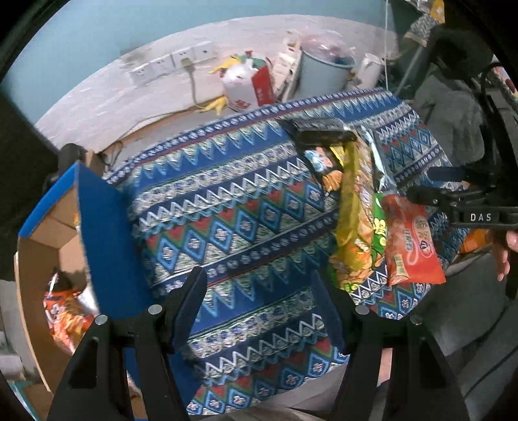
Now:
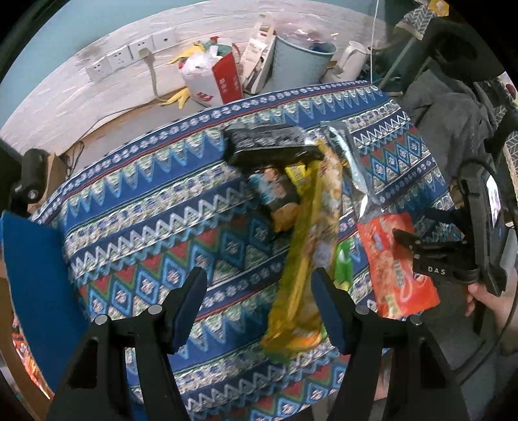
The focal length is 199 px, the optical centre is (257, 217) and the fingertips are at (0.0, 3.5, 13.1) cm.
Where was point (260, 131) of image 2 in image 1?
[312, 120]
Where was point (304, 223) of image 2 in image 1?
[348, 185]
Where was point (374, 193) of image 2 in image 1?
[394, 173]
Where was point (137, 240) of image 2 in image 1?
[213, 197]
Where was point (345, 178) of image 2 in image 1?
[371, 160]
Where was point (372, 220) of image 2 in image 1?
[388, 196]
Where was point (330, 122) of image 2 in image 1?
[357, 120]
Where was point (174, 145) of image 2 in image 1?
[244, 129]
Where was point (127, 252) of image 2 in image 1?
[204, 207]
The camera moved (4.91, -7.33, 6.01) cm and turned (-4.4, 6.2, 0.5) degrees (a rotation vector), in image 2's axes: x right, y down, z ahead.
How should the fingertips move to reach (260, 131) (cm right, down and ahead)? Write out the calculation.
In image 1: (312, 120)
Lens distortion: too large to triangulate
Depth ≈ 19.7 cm
Right of the camera ≈ 0.3 cm
Down from the camera ≈ -9.1 cm
Offset = (right, down, depth) − fingertips = (0.3, -9.1, 19.7) − (0.0, 3.5, 13.1) = (0.3, -12.6, 6.6) cm
Is that point where the fingertips would close? no
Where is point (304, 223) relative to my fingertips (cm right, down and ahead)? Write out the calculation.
In image 1: (348, 185)
Lens distortion: too large to triangulate
Depth ≈ 17.7 cm
Right of the camera = (x − centre x) × depth ÷ focal length = (304 − 257) × 17.7 ÷ 199 = 4.2 cm
Down from the camera = (y − centre y) × depth ÷ focal length = (223 − 217) × 17.7 ÷ 199 = 0.5 cm
Offset = (right, down, depth) − fingertips = (4.2, 0.5, 17.7) − (0.0, 3.5, 13.1) = (4.2, -3.0, 4.6) cm
Is that point where the fingertips would close? no
